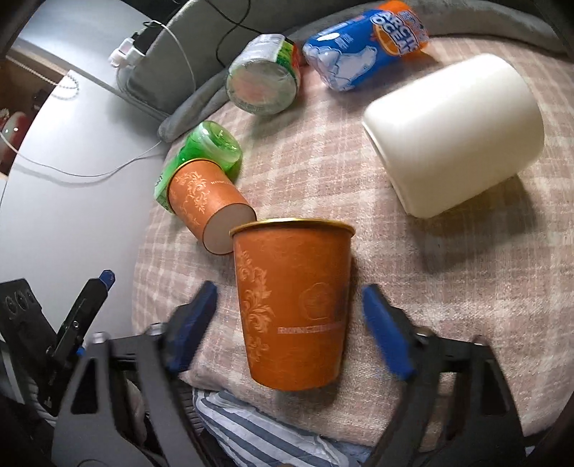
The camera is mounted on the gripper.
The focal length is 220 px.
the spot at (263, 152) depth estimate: 9.3 in
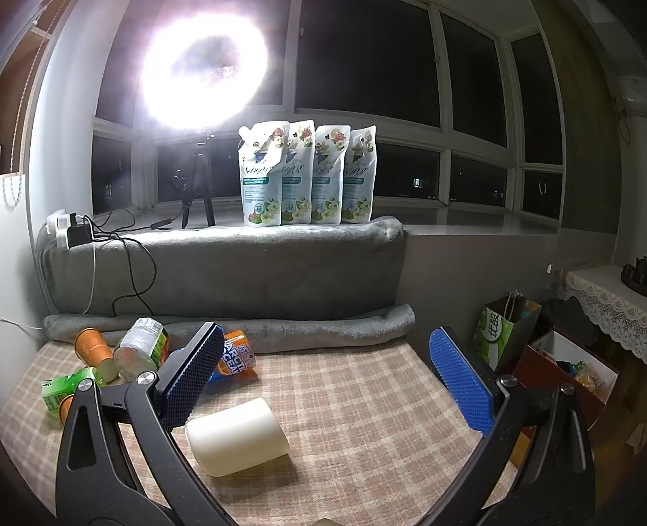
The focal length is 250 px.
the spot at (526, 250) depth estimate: 21.9 in
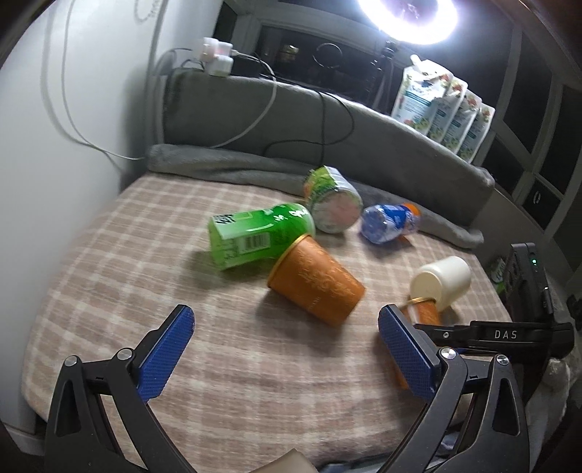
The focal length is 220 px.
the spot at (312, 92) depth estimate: 13.4 in
